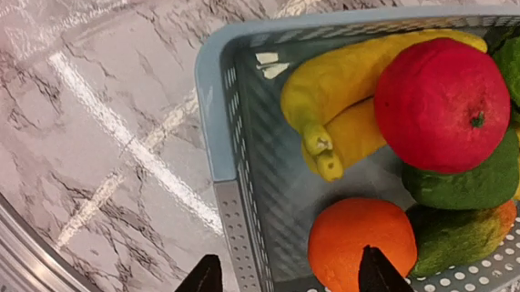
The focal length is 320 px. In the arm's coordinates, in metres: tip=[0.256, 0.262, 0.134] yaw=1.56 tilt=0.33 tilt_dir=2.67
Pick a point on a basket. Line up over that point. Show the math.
Basket: pixel (270, 197)
Spot straight below the gripper: (257, 155)
Gap right in the image ≈ 0.008 m
Gap up in the image ≈ -0.033 m
Image right, in the arm's axes = (cos(yaw), sin(yaw)) = (cos(1.56), sin(1.56)) = (0.011, 1.000)
Image up, in the arm's axes = (-sin(yaw), cos(yaw)) = (-1.000, 0.011)
Move = gap right * image right + gap up * image up = 0.008 * (0.011, 1.000) + (-0.033) * (-1.000, 0.011) = (0.033, 0.008) m
Target = tip + move = (0.256, 0.262) + (0.033, 0.008) = (0.289, 0.270) m
Distance to move = sqrt(0.033^2 + 0.008^2) = 0.034 m
Already lined up (within 0.02 m)? 0.034 >= 0.02, so no
